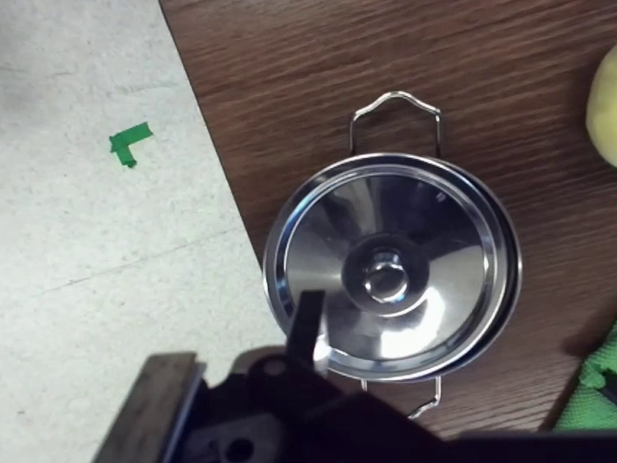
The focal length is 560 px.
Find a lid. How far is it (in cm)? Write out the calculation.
Pixel: (391, 237)
Opposite edges: (325, 170), (456, 360)
Apparent size = √((456 - 325)² + (360 - 170)²) = 231 px
Actual size ≈ 9.1 cm
Depth = focal length · actual size / apparent size = 560 · 9.1 / 231 = 22.1 cm
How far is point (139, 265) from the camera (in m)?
0.97
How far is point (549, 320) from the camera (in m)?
0.26
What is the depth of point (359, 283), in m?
0.21
